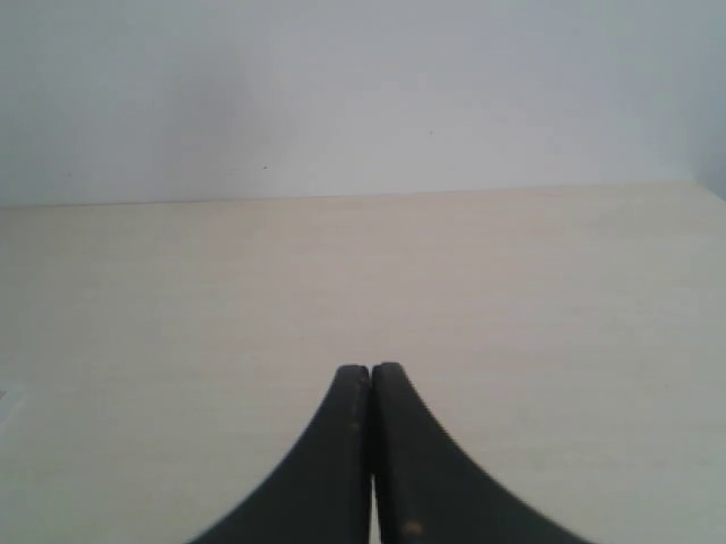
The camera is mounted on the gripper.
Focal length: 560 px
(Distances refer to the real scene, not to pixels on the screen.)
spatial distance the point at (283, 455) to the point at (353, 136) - 0.416 metres
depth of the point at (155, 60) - 0.632 metres
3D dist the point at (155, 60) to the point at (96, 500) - 0.473 metres
